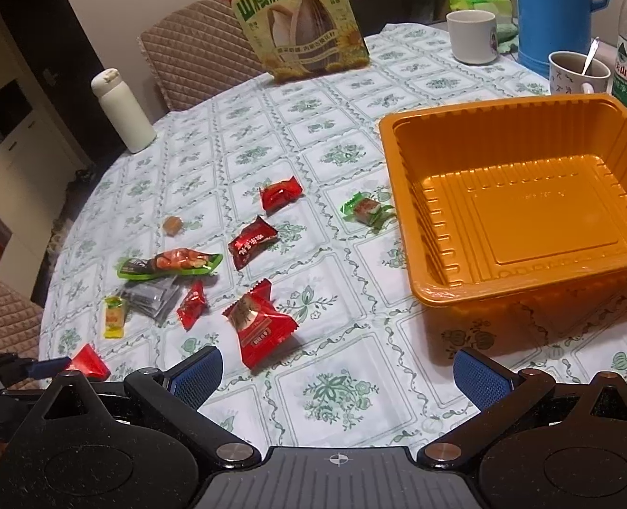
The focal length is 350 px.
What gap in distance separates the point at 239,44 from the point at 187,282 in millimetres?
1107

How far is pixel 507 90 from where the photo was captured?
41.0 cm

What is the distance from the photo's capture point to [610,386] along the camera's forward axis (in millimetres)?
61

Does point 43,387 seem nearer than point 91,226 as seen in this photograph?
Yes

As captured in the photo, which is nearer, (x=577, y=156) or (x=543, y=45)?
(x=577, y=156)

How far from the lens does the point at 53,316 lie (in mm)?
408

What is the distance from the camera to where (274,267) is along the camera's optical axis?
331mm

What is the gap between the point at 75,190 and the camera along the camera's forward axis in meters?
2.466

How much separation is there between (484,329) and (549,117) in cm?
23.3

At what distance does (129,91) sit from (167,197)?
30.7cm

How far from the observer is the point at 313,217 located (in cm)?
35.5

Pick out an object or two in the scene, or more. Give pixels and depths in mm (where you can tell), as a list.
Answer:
- empty orange tray (439, 264)
- sunflower-seed bag (299, 17): 504 mm

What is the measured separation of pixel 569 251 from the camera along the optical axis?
9.51 inches

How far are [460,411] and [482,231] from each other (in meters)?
0.157

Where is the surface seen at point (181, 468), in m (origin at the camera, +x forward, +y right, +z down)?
(0.050, -0.023, 0.036)

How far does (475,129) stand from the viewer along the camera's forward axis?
1.009ft

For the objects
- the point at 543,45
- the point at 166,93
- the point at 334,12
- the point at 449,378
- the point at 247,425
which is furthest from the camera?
the point at 166,93

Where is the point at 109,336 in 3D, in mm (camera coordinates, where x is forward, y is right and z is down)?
(341, -228, 89)
